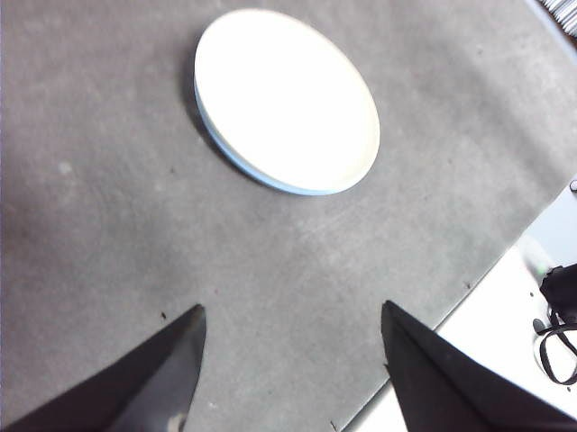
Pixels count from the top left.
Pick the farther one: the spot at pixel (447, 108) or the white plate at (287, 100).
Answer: The spot at pixel (447, 108)
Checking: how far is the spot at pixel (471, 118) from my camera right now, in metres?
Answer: 0.590 metres
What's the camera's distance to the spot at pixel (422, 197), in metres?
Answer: 0.482 metres
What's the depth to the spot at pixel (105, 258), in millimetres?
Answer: 303 millimetres
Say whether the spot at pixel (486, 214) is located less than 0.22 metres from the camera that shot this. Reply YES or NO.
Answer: NO
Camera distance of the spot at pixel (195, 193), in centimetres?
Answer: 35.5 centimetres
